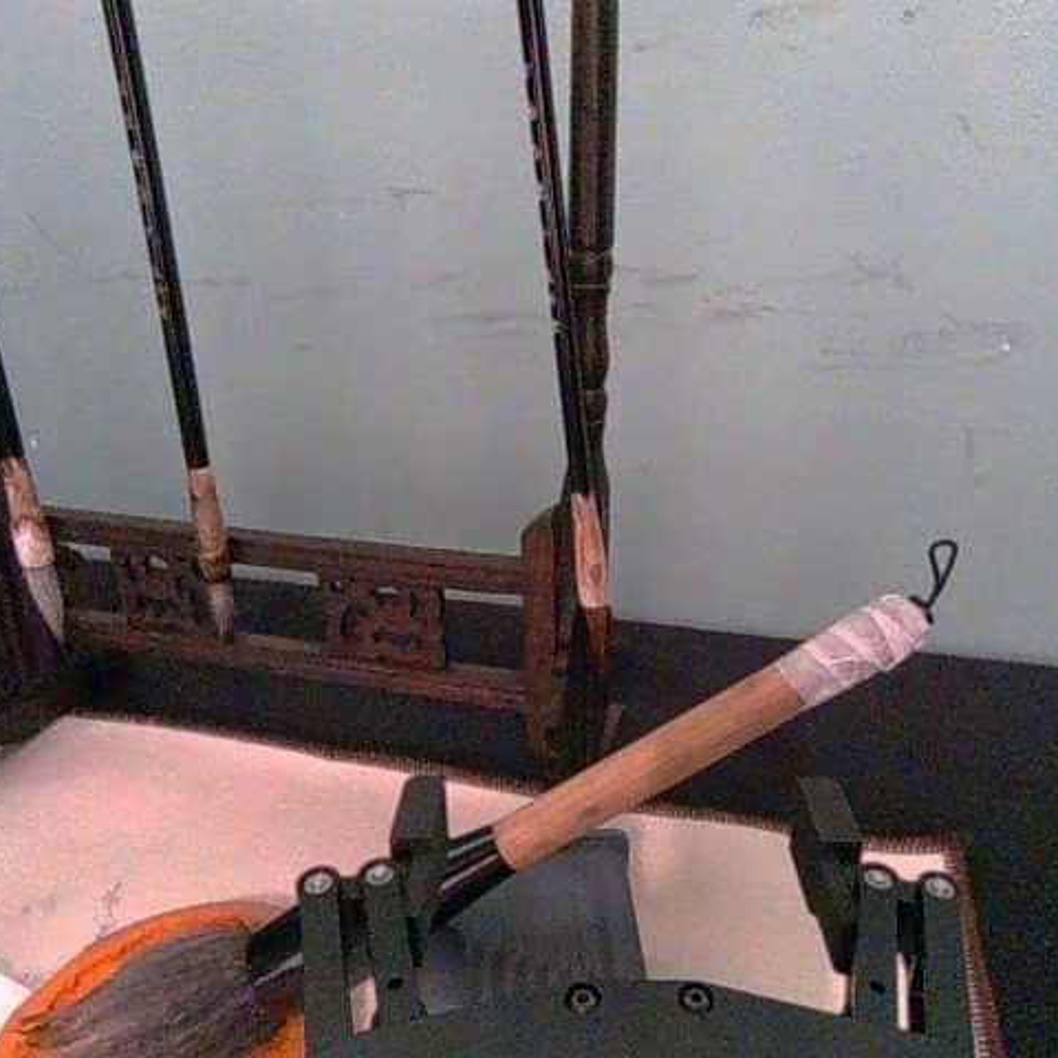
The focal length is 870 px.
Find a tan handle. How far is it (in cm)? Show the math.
Pixel: (887, 629)
Edges: (496, 846), (921, 613)
Apparent size = sqrt((921 - 496)**2 + (846 - 613)**2) = 485 px
True size ~ 11.6 cm
Depth = focal length * true size / apparent size = 870 * 11.6 / 485 = 20.8 cm
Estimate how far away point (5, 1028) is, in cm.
23.1
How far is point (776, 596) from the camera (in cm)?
45.3
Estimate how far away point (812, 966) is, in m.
0.267
